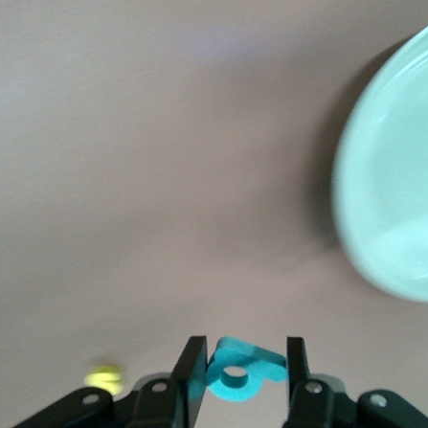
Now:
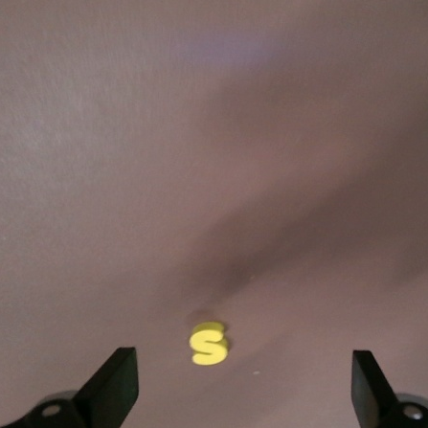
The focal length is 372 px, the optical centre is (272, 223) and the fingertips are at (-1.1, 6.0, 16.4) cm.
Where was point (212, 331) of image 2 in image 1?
[112, 374]
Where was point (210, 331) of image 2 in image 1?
[110, 374]
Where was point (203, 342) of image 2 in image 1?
[102, 381]
